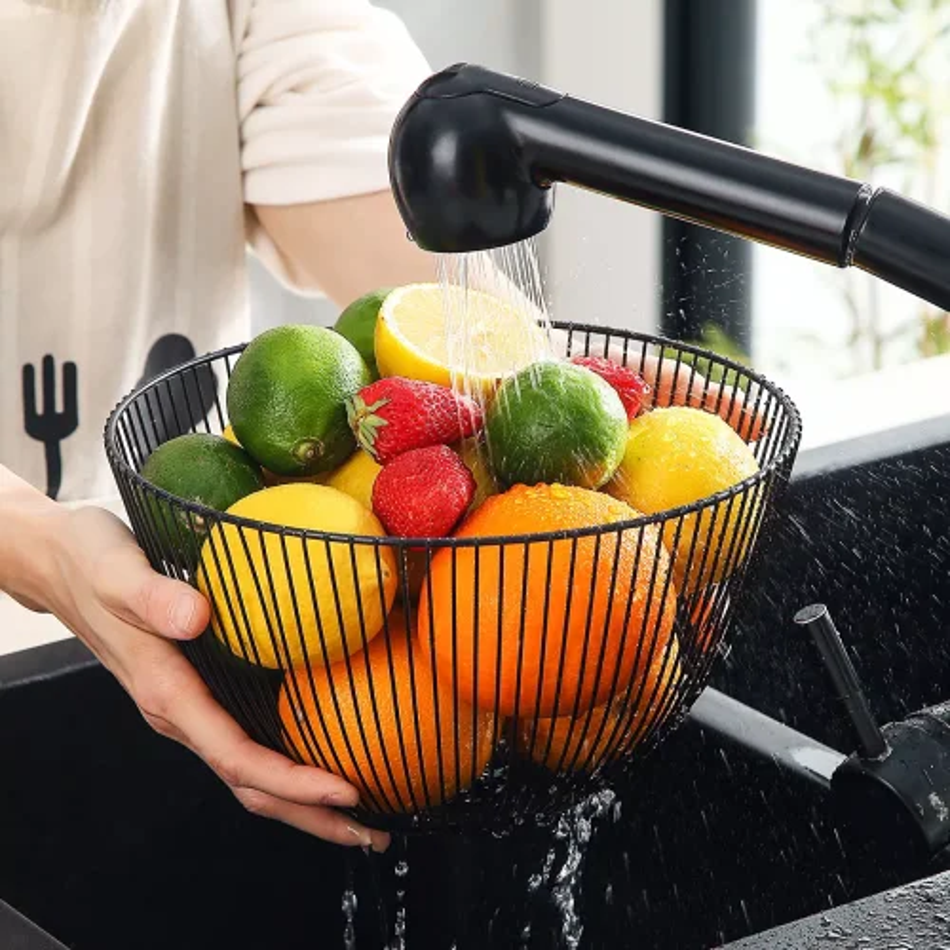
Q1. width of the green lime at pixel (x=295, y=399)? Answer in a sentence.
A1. Edge to edge, the green lime at pixel (x=295, y=399) spans 5.6 centimeters.

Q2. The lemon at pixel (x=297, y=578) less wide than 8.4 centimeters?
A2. yes

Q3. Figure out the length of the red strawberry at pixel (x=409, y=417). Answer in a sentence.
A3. The estimate for the length of the red strawberry at pixel (x=409, y=417) is 4.9 centimeters.

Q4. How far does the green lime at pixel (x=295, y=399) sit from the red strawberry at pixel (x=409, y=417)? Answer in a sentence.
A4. The Euclidean distance from the red strawberry at pixel (x=409, y=417) to the green lime at pixel (x=295, y=399) measures 4.6 centimeters.

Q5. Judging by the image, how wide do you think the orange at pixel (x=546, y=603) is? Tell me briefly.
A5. The orange at pixel (x=546, y=603) measures 9.0 centimeters across.

